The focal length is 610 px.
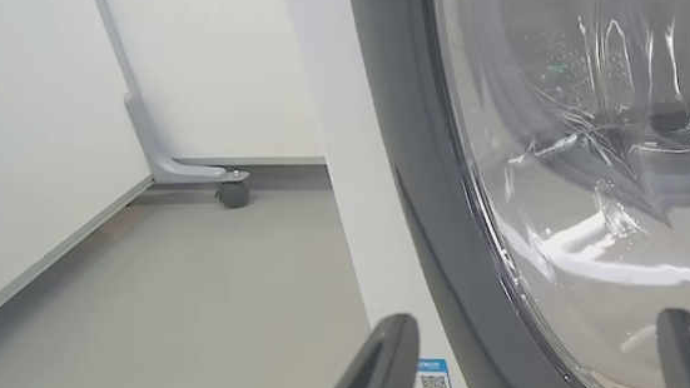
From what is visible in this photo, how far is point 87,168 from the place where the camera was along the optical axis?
1262mm

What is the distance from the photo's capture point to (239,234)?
1245mm

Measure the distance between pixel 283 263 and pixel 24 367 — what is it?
384 millimetres

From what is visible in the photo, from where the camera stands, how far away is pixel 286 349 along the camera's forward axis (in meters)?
0.888

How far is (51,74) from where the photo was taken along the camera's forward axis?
1.194 m

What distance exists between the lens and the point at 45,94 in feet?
3.888

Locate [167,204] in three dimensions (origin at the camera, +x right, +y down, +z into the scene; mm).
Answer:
(-357, 29, 1433)

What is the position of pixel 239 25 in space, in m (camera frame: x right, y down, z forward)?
(-0.176, -0.293, 1.218)

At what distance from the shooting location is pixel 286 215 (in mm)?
1282

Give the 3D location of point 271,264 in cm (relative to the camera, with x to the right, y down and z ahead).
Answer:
(-12.2, 12.5, 112.2)

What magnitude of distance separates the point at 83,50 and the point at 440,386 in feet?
3.096

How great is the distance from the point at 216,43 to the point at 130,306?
0.493 metres

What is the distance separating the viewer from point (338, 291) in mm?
1004

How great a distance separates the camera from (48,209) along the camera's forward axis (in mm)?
1187

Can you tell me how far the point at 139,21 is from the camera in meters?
1.287
